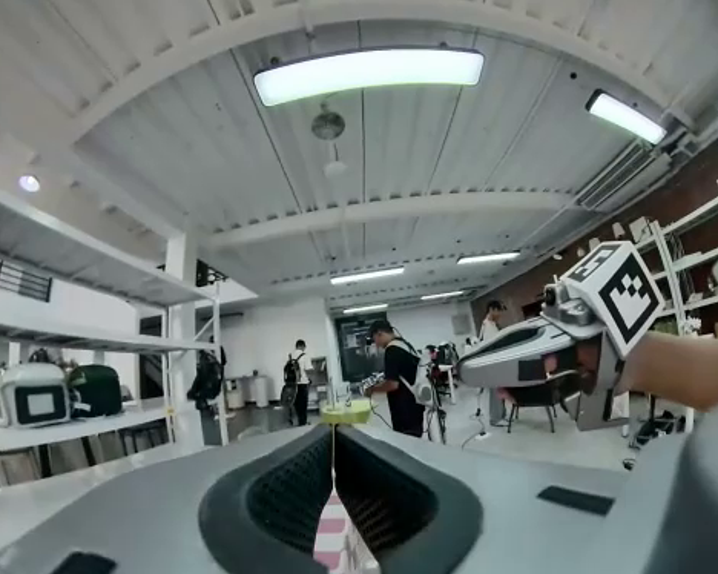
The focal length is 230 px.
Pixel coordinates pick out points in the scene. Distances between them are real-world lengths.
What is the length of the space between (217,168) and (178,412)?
194.3 centimetres

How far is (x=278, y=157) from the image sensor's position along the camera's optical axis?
1.78 m

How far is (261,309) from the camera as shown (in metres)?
4.73

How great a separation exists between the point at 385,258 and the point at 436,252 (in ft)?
3.21

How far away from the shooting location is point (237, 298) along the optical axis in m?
4.26

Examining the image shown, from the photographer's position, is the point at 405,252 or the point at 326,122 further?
the point at 405,252

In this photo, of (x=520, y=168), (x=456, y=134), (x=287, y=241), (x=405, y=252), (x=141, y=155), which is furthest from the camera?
(x=405, y=252)

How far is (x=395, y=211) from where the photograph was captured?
2597 millimetres

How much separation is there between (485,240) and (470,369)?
14.700 feet

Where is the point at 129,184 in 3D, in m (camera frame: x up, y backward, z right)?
(0.904, -1.298, -1.840)

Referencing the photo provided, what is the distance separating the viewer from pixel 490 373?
191mm

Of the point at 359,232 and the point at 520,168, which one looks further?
the point at 359,232

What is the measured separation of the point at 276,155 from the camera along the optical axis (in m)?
1.75

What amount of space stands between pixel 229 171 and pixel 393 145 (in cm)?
145.4

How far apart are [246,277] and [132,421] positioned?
301.7 centimetres

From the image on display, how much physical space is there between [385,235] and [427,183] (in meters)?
1.10

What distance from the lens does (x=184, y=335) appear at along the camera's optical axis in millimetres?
1768

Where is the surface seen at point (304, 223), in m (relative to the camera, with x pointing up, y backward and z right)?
(0.731, -2.539, -0.605)

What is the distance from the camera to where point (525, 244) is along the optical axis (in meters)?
4.25

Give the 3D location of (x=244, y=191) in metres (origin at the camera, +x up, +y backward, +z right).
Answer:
(0.974, -2.050, -1.103)

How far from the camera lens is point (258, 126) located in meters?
1.45

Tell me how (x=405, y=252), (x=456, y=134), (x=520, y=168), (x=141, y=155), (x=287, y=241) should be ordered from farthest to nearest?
(x=405, y=252), (x=287, y=241), (x=520, y=168), (x=456, y=134), (x=141, y=155)

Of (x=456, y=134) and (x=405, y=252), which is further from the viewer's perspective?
(x=405, y=252)
